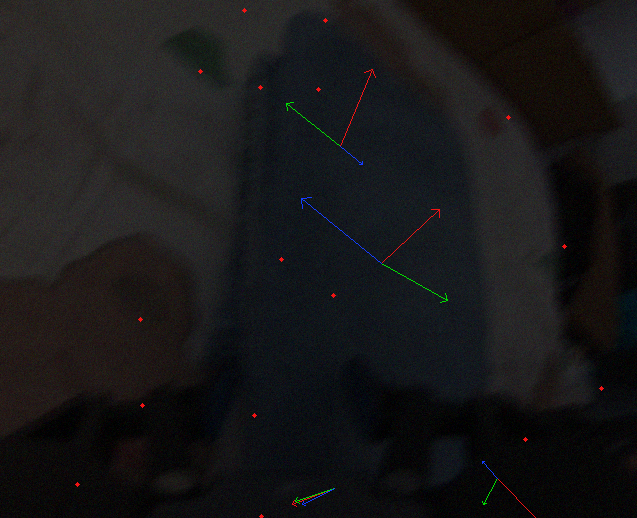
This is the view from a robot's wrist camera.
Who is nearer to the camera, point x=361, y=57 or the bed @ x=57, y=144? the bed @ x=57, y=144
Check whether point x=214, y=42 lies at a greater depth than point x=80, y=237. yes
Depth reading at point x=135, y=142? 19.1 centimetres
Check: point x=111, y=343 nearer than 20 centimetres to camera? yes
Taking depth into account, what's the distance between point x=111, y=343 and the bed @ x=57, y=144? 11.0 centimetres
